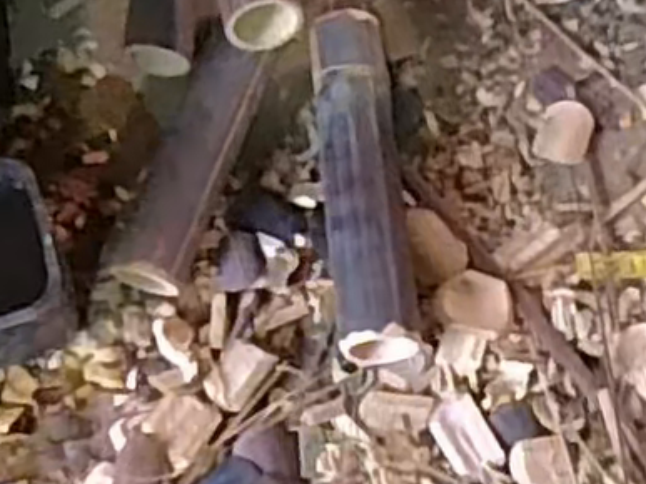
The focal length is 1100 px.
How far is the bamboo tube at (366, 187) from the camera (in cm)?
81.0
